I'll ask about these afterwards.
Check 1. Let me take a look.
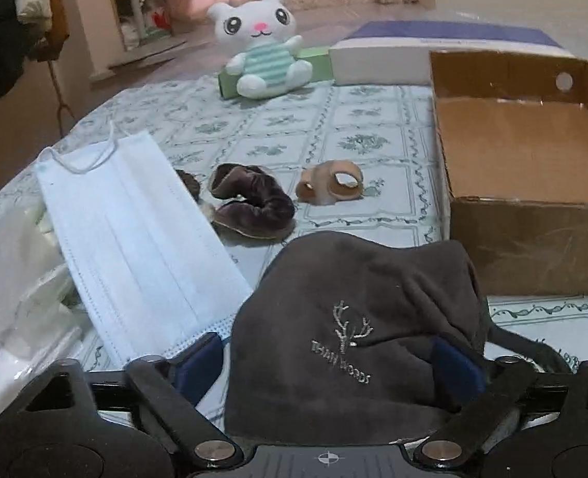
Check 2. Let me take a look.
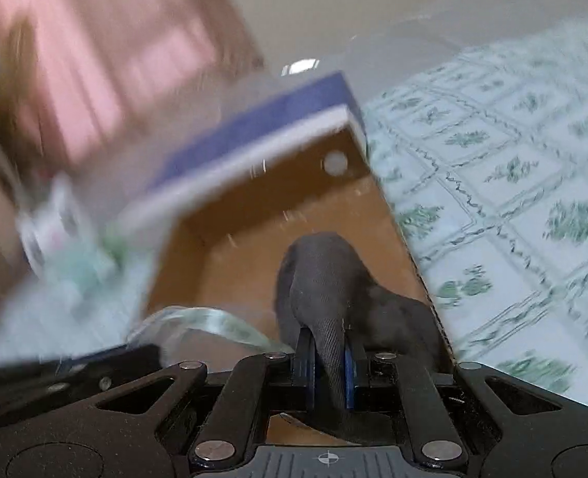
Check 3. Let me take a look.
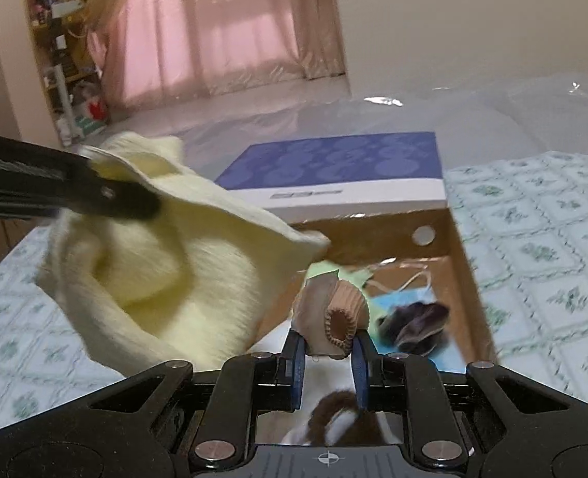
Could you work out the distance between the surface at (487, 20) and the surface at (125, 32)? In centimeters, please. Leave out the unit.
186.7
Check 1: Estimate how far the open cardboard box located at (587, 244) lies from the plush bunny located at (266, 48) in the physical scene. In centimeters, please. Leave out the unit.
48.6
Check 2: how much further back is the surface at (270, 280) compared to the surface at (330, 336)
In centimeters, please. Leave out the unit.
25.1
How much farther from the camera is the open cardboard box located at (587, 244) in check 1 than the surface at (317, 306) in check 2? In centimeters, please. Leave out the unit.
3.8
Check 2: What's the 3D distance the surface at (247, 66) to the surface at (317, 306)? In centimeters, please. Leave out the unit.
194.7
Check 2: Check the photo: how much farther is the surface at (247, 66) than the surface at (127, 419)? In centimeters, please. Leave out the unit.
177.0
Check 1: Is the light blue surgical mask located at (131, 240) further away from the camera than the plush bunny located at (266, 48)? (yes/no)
no
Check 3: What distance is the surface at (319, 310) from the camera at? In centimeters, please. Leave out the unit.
12.9
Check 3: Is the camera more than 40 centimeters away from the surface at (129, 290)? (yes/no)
no
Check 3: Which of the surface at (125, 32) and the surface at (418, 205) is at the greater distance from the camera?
surface at (125, 32)
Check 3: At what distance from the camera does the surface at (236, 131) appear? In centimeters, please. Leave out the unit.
110.7
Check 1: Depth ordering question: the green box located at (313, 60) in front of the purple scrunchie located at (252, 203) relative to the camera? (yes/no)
no
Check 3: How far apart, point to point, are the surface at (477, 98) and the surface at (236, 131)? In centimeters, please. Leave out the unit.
72.0
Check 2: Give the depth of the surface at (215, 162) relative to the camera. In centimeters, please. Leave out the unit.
53.0
